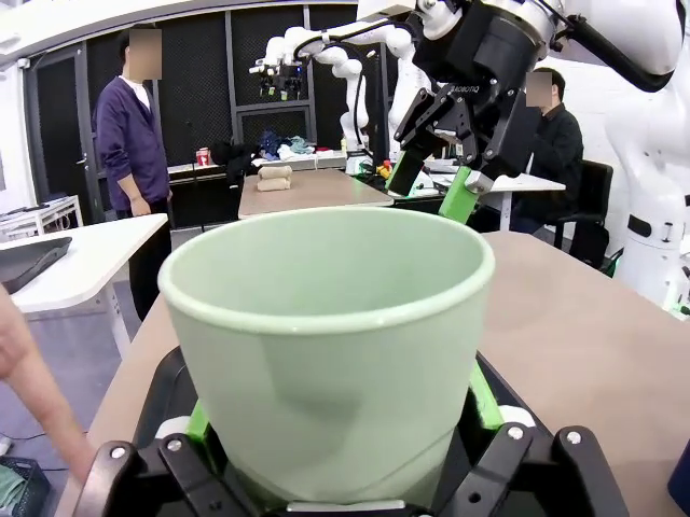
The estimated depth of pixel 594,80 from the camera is 8 ft.
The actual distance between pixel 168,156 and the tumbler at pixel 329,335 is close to 16 ft.
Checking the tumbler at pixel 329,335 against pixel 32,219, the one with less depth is the tumbler at pixel 329,335.
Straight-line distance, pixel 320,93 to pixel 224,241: 15 ft.
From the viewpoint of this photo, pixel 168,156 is 14 ft away.
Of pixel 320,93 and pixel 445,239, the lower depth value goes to pixel 445,239.
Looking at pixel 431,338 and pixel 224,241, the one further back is pixel 224,241.
